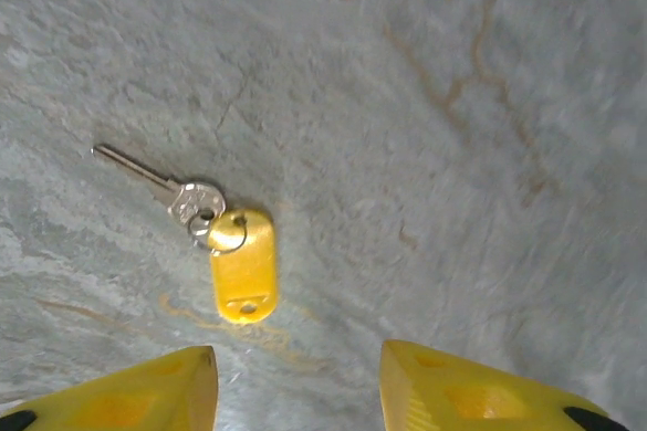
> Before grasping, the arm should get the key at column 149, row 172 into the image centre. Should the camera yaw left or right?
left
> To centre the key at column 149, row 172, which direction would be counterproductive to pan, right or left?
right
